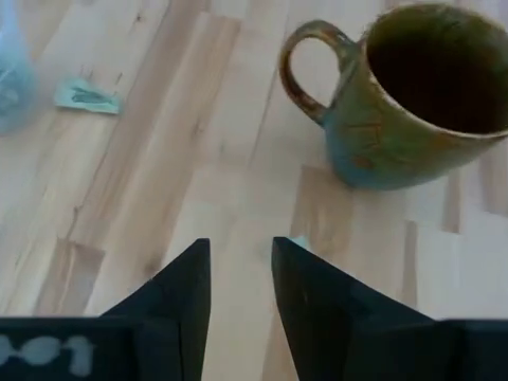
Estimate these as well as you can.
Is the cup seen at (436, 95) to the gripper's left or to its right? Tell me briefly. right
For the tool to point directly at the cup seen at (436, 95), does it move up or down in the camera picture? Tell me briefly. It's up.
